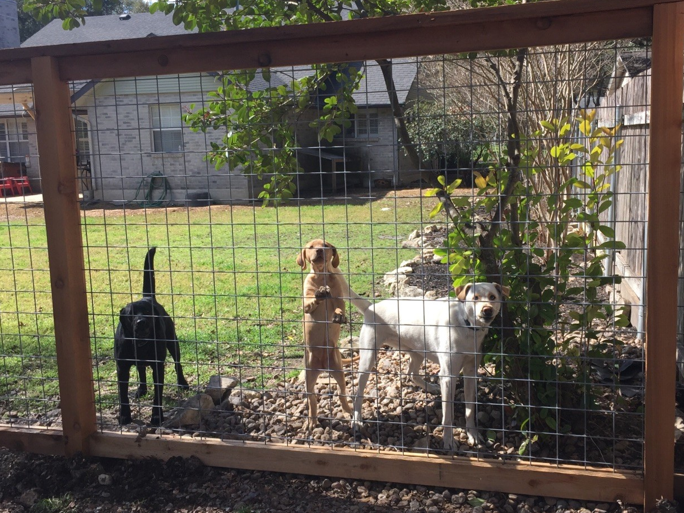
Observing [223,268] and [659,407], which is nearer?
[659,407]

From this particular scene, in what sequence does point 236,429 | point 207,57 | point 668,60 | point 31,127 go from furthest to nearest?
1. point 31,127
2. point 236,429
3. point 207,57
4. point 668,60

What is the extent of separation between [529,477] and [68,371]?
2621mm

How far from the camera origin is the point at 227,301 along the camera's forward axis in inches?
307

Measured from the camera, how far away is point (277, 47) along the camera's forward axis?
3339mm

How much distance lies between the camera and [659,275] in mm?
2812

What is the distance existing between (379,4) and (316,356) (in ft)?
8.24

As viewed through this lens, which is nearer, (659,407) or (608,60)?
(659,407)

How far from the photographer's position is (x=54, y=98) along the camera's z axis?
3.73m

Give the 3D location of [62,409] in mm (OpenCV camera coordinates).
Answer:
(-1627, 894, 3952)

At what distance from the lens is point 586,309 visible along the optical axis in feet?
10.4

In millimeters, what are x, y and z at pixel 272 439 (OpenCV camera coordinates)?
(-394, 1047, 3803)

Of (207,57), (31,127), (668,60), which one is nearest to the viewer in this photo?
(668,60)

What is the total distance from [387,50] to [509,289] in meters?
1.38

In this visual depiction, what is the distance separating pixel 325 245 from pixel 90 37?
25924 millimetres

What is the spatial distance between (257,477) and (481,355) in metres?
1.41

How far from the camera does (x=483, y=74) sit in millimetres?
8643

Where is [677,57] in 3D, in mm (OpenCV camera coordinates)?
(1399, -830, 2706)

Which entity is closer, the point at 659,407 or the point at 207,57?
the point at 659,407

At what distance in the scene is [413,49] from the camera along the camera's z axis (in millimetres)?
3102

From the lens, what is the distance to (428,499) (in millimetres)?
3317

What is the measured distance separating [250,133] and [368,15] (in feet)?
4.28

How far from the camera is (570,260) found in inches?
135
